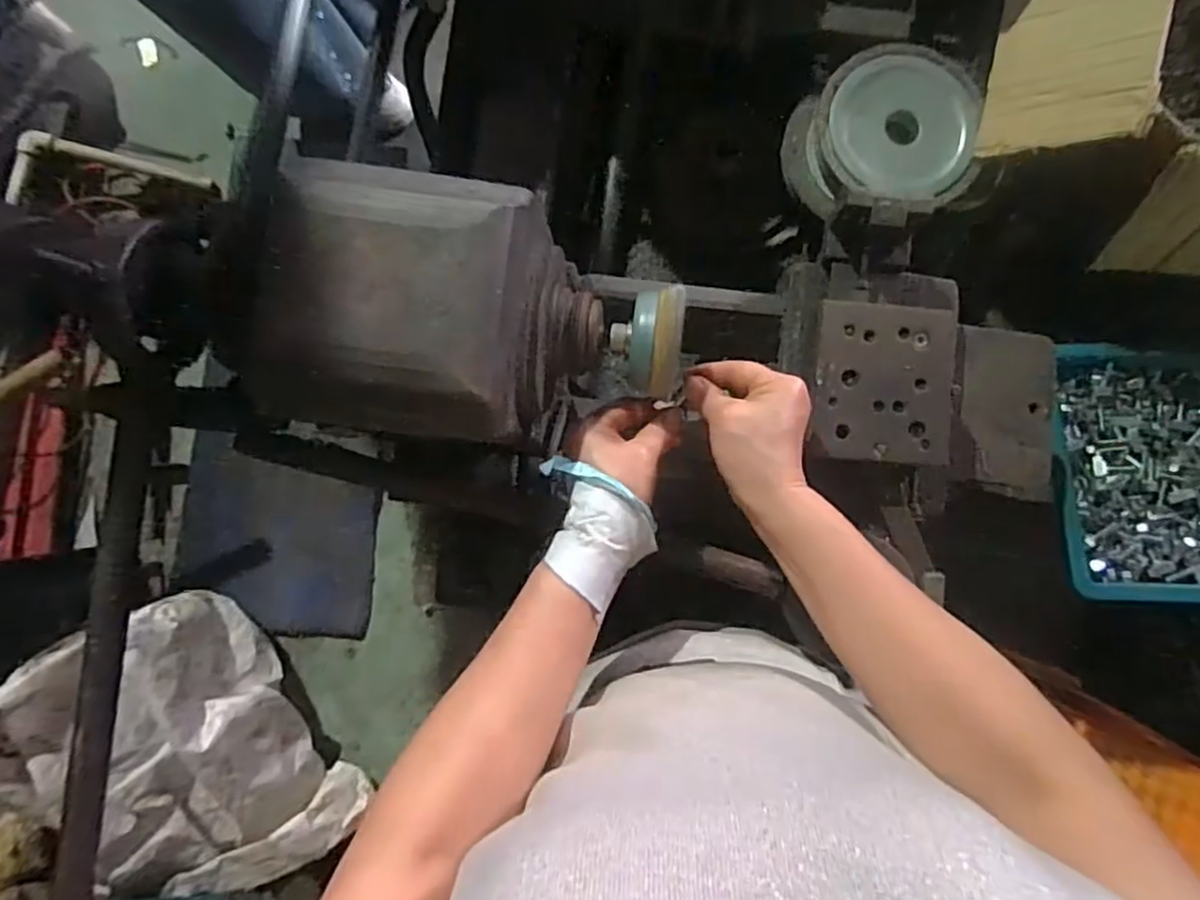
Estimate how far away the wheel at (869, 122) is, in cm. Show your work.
Edge pixels: (784, 133), (977, 132)
Actual size ≈ 18.4 cm
Size in the image = √((977 - 784)² + (133 - 132)²) = 193 px
Focal length ≈ 680 px
Distance from the camera = focal length × actual size / size in the image = 680 × 18.4 / 193 = 64.8 cm
